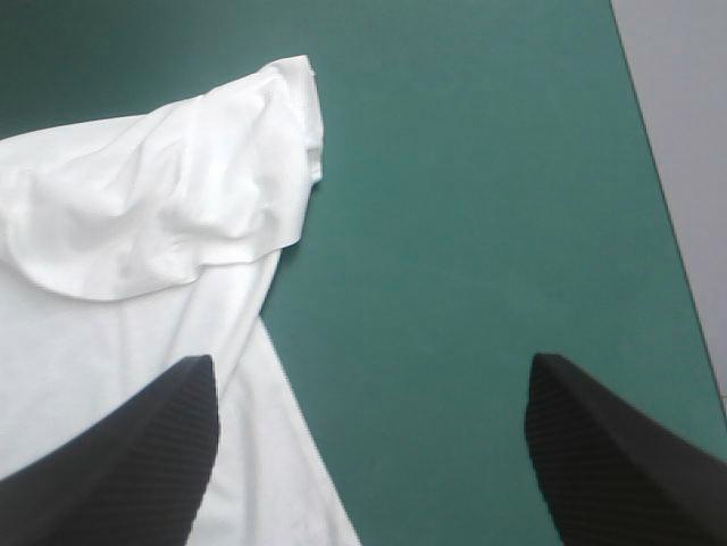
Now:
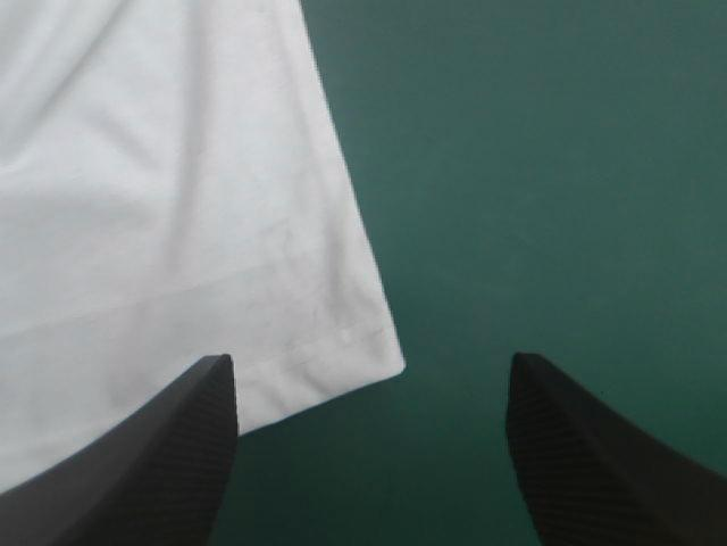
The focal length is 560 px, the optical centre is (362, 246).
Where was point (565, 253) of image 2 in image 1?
[458, 508]
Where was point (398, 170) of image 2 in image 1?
[359, 476]
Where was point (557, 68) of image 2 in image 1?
[432, 404]
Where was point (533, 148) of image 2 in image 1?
[428, 449]
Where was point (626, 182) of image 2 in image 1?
[483, 459]
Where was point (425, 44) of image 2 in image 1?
[362, 405]
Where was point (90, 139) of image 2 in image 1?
hidden
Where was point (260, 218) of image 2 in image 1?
[289, 519]
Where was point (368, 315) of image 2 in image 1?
out of view
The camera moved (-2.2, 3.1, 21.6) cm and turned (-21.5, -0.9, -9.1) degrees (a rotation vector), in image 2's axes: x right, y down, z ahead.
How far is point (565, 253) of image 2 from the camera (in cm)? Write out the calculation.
Match in image 1: (458, 508)
Lens distortion: small
Without the rotation = (458, 508) rotated by (21.5, 0.9, 9.1) degrees = (435, 293)
Disparity in x = 435 - 565 = -130 px
Pixels from centre = 435 - 362 = 73 px
Depth = (focal length * move right - pixels from centre * move ahead) / disparity = (560 * (-2.2) - 73 * 21.6) / (-130) = (-1232 - 1576.8) / (-130) = -2808.8 / (-130) = 21.6 cm
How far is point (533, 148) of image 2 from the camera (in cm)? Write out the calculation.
Match in image 1: (428, 449)
Lens distortion: small
Without the rotation = (428, 449) rotated by (21.5, 0.9, 9.1) degrees = (418, 240)
Disparity in x = 418 - 533 = -115 px
Pixels from centre = 418 - 362 = 56 px
Depth = (focal length * move right - pixels from centre * move ahead) / disparity = (560 * (-2.2) - 56 * 21.6) / (-115) = (-1232 - 1209.6) / (-115) = -2441.6 / (-115) = 21.2 cm
